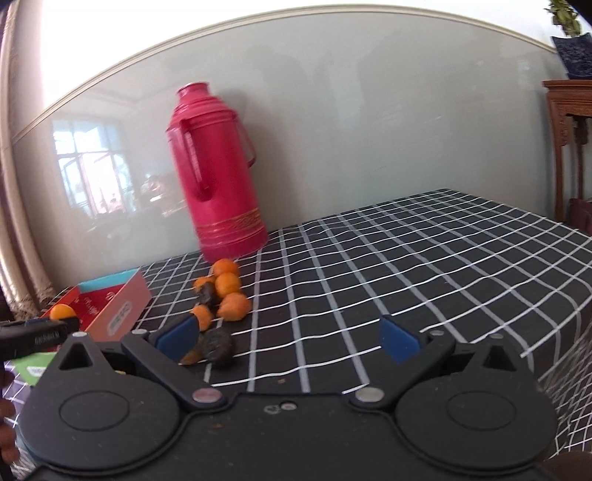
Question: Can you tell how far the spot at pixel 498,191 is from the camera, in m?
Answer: 0.68 m.

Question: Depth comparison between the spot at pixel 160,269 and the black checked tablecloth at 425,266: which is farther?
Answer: The spot at pixel 160,269.

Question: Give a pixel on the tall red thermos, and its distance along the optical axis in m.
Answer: 214,174, 0.47 m

